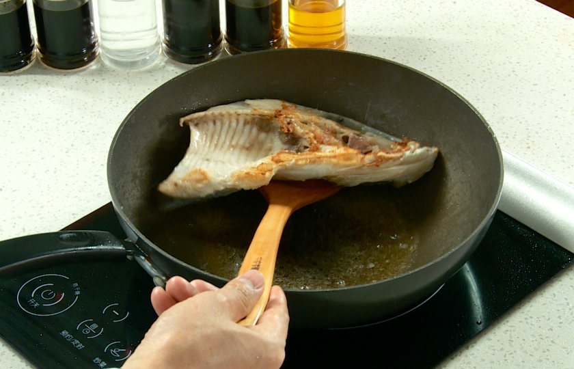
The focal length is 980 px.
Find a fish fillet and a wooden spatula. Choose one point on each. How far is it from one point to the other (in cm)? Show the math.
Fish fillet: pixel (287, 151), depth: about 79.9 cm
Wooden spatula: pixel (275, 226), depth: about 73.9 cm
Offset in the image plane: about 6.0 cm
Depth offset = 79.9 - 73.9 = 6.0 cm
Straight-line distance = sqrt(offset in the image plane^2 + depth offset^2) = sqrt(6.0^2 + 6.0^2) = 8.5 cm
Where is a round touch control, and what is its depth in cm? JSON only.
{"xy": [48, 294], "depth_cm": 71.8}
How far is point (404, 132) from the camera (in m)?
0.85
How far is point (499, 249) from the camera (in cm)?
76.7
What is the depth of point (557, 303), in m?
0.73
